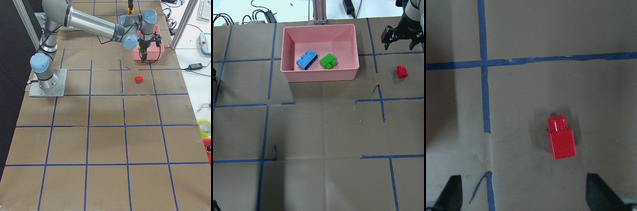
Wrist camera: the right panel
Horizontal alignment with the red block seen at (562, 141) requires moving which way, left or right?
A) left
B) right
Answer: B) right
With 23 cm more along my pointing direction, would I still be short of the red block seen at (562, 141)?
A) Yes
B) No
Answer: B) No
